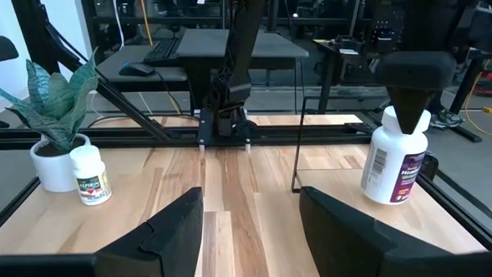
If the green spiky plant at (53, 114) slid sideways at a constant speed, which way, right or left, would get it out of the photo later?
right
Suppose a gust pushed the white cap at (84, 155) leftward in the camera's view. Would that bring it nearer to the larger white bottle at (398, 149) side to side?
no
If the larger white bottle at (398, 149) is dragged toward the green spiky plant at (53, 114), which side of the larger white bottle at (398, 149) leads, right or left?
left
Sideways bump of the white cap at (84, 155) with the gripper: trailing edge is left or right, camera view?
right
